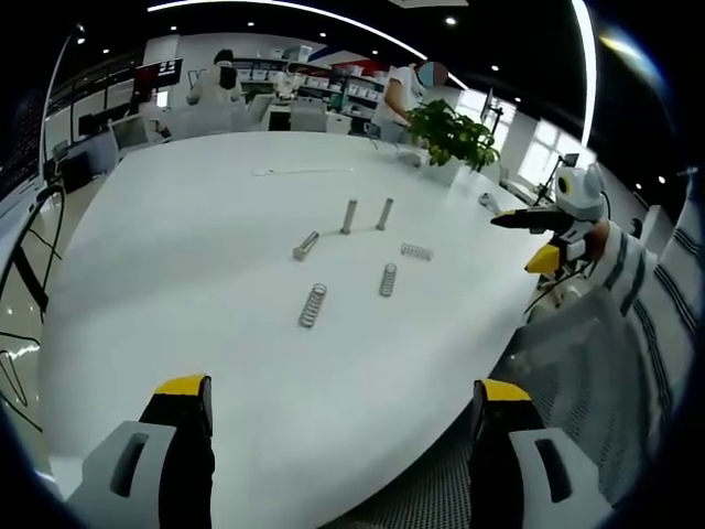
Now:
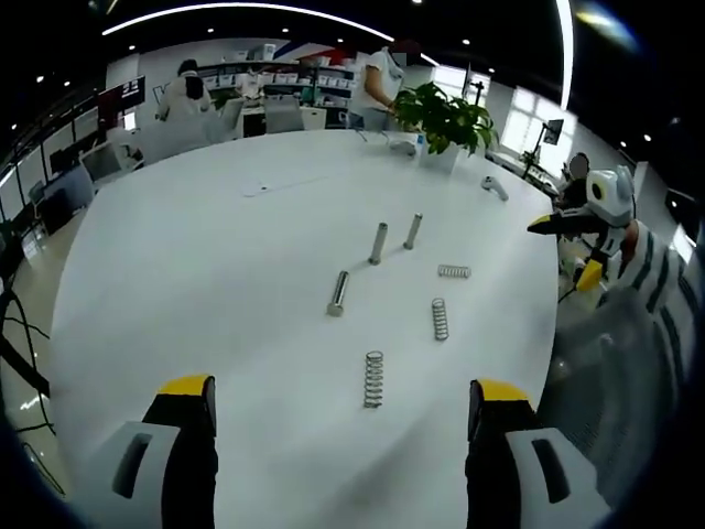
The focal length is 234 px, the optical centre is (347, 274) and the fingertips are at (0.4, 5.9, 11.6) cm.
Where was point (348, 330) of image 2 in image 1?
[304, 271]
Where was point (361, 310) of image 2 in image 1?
[322, 262]
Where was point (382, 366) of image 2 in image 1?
[321, 300]
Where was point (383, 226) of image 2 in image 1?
[353, 203]
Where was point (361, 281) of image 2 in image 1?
[329, 243]
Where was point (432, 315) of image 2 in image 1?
[382, 277]
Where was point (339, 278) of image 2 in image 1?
[311, 236]
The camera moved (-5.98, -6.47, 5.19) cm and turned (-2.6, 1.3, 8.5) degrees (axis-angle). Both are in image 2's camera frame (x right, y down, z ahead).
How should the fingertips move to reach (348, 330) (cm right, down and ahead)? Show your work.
In image 1: (304, 271)
Lens distortion: small
Corrected for the turn = (304, 271) rotated by (2.6, -1.3, -8.5) degrees = (298, 267)
Disparity in y = 267 - 330 = -63 px
Pixels from centre = 267 - 274 = -7 px
Depth = (focal length * move down - pixels from centre * move ahead) / disparity = (234 * (-6.47) - (-7) * 5.19) / (-63) = (-1513.98 - (-36.33)) / (-63) = -1477.65 / (-63) = 23.5 cm
Right of the camera = (x - centre x) * depth / focal length = (348 - 347) * 23.5 / 234 = 0.1 cm
Down from the camera = (y - centre y) * depth / focal length = (330 - 274) * 23.5 / 234 = 5.6 cm
Offset = (right, down, depth) - fingertips = (0.1, 5.6, 23.5) - (0.4, 5.9, 11.6) = (-0.3, -0.3, 11.9) cm
Is that point where the fingertips would close? no
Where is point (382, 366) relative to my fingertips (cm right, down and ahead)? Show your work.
In image 1: (321, 300)
Lens distortion: too large to triangulate
Depth by eye ~ 20.5 cm
Right of the camera ~ 3.3 cm
Down from the camera ~ 8.6 cm
Offset = (right, down, depth) - fingertips = (3.3, 8.6, 20.5) - (0.4, 5.9, 11.6) = (2.9, 2.7, 8.9) cm
Is that point where the fingertips would close? no
